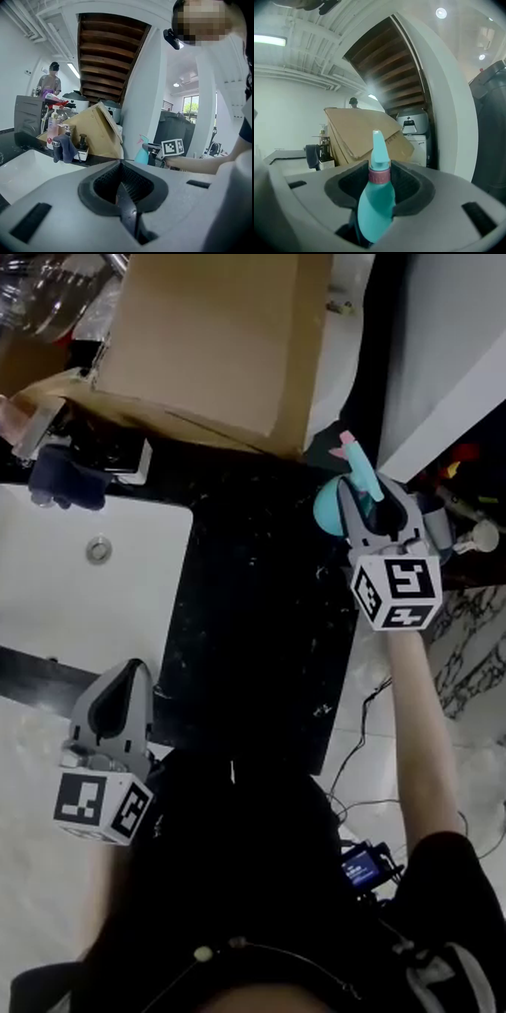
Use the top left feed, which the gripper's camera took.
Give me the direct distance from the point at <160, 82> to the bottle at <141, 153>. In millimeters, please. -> Somewhere around 710 millimeters.
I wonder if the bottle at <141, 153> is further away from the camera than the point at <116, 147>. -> no
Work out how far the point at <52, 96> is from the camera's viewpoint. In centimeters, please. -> The point at <52, 96> sits about 53.6 centimeters away.
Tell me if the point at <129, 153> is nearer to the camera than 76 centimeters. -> no
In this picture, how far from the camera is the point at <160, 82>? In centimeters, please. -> 67.8 centimeters or so.
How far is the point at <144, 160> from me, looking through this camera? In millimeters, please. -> I'd estimate 394 millimeters.
